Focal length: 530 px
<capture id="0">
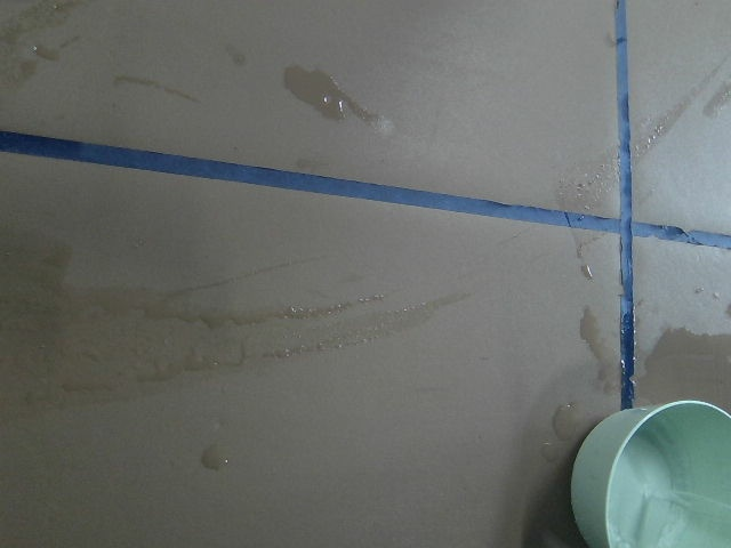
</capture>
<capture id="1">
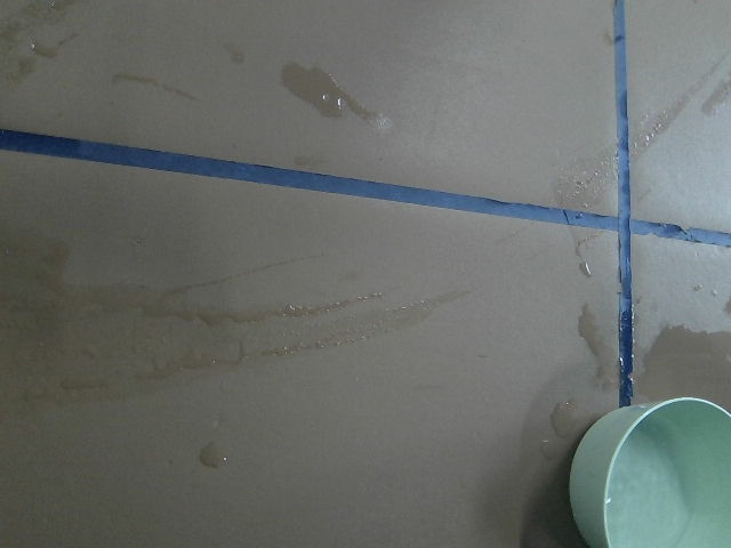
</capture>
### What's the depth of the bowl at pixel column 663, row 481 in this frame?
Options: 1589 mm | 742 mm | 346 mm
346 mm

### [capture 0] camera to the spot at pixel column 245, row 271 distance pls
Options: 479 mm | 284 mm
284 mm

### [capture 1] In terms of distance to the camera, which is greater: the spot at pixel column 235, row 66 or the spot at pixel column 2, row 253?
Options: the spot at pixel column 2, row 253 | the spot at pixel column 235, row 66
the spot at pixel column 235, row 66

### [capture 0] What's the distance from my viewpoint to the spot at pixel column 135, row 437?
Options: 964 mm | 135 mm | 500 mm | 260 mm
260 mm

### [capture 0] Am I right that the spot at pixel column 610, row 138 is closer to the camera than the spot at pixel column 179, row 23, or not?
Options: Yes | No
No

